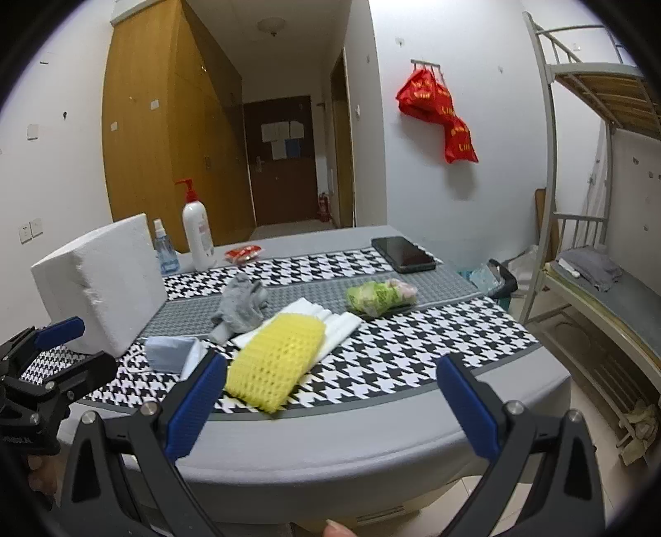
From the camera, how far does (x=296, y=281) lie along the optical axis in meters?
0.420

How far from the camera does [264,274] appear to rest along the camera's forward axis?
45.6 cm

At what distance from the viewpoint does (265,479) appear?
13.8 cm

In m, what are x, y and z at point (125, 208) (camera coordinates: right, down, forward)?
(-1.398, -0.496, 1.248)

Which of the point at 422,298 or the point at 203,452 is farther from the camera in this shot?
the point at 422,298

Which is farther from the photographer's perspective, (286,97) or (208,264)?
(286,97)

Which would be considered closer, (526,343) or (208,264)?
(526,343)

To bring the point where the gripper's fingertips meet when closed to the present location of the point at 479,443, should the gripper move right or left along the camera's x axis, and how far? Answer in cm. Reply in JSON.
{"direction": "right", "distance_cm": 5.0}

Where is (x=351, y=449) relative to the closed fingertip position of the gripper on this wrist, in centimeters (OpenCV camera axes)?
(1.5, 9.0, 3.1)

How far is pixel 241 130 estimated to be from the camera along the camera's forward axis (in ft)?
10.070

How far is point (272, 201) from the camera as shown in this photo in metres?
3.818

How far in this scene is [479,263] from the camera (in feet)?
5.453

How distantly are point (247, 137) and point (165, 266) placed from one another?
144.46 inches

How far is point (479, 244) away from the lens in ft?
5.220

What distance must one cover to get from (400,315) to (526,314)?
129.8cm

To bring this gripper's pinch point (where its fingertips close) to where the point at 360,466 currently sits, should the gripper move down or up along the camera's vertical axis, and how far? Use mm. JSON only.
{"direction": "down", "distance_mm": 98}

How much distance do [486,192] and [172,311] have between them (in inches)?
72.22

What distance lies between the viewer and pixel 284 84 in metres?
2.993

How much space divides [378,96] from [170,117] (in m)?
1.280

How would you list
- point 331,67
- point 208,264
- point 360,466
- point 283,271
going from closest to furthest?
point 360,466 → point 283,271 → point 208,264 → point 331,67

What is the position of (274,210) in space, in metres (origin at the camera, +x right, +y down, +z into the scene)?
(-0.900, -1.134, 3.890)

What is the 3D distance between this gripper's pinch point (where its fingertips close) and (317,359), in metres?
0.128

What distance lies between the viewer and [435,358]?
0.779 ft

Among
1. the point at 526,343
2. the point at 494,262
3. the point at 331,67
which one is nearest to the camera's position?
the point at 526,343

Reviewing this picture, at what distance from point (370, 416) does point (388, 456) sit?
0.136 feet

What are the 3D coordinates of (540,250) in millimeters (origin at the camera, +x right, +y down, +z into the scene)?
(1063, -156, 955)

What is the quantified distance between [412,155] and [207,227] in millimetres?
1243
